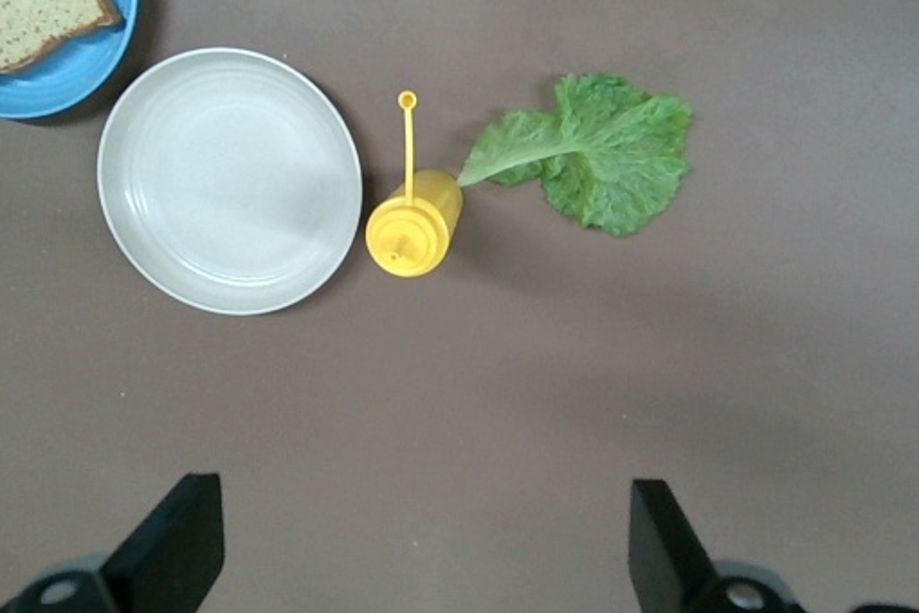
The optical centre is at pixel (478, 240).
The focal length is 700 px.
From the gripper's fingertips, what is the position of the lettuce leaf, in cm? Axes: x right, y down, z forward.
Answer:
(10.2, -12.2, 34.3)
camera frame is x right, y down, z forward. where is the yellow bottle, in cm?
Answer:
(-3.7, -0.9, 38.8)
